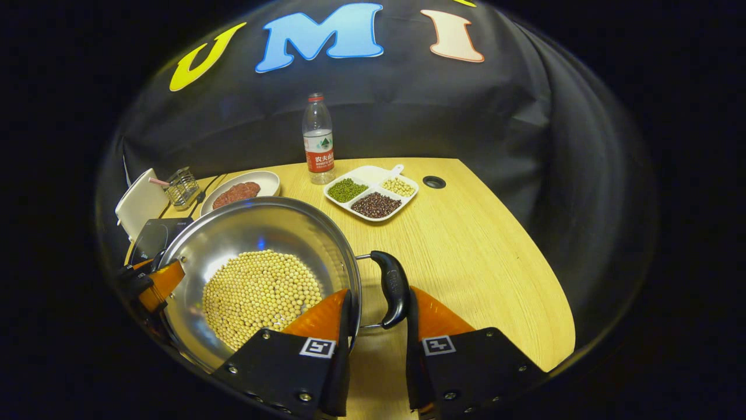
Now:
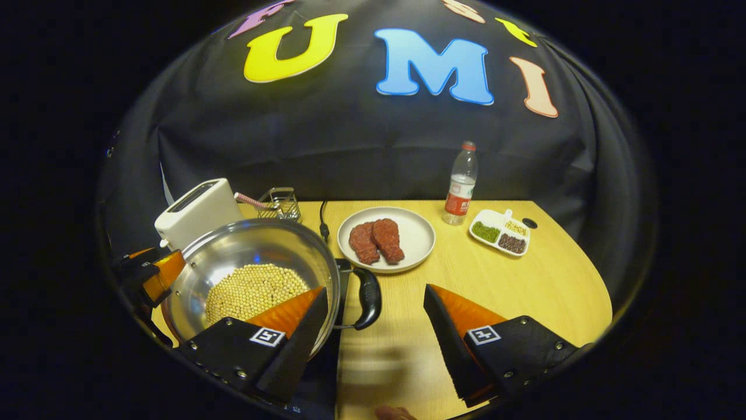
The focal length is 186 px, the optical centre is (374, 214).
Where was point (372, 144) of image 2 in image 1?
[251, 117]
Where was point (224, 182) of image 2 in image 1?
[150, 170]
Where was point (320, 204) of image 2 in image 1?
[215, 178]
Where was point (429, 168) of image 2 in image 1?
hidden
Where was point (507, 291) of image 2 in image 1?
hidden
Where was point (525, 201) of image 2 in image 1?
[444, 158]
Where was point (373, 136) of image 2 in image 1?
[252, 110]
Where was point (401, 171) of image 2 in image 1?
[278, 138]
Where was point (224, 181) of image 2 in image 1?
[150, 170]
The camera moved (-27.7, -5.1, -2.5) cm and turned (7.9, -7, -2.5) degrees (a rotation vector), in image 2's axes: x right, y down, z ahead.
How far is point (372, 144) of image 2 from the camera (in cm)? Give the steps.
Same point in image 1: (251, 117)
Lens distortion: too large to triangulate
Depth by eye: about 47.3 cm
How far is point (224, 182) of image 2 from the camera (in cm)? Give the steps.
Same point in image 1: (150, 170)
Lens distortion: too large to triangulate
Depth by eye: about 31.5 cm
